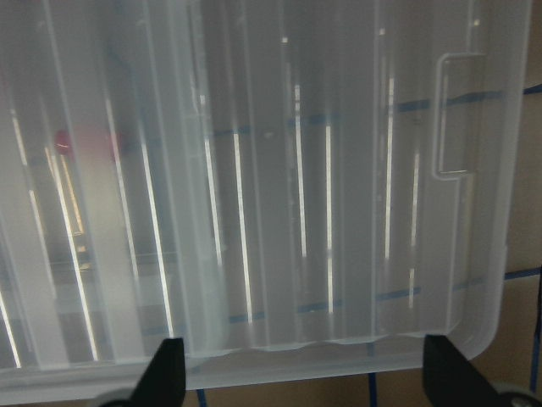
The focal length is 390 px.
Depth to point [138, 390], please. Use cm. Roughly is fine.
11 centimeters
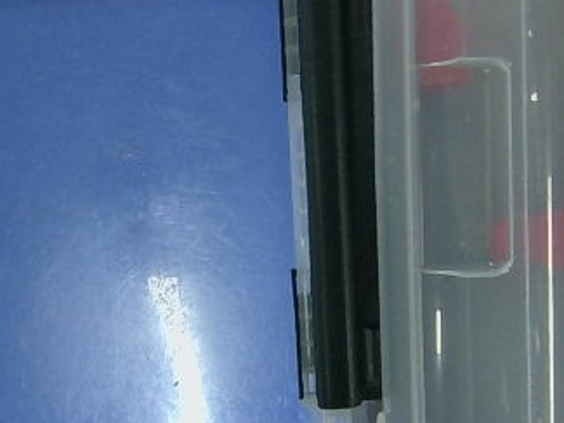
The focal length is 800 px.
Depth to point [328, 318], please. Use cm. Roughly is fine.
31 centimeters
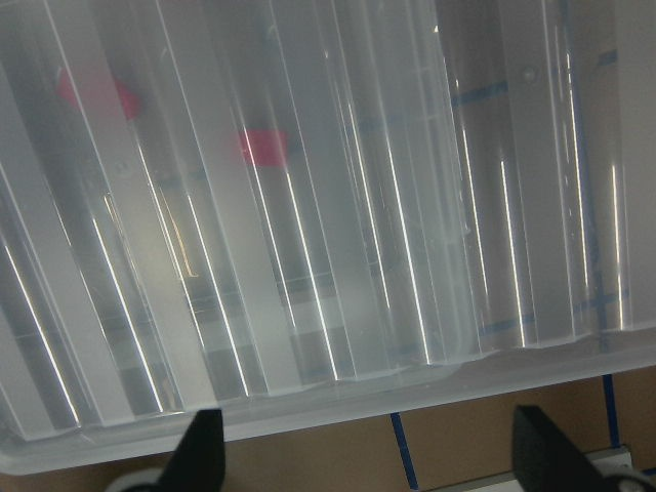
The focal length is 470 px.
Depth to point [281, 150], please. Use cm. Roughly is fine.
32 centimeters
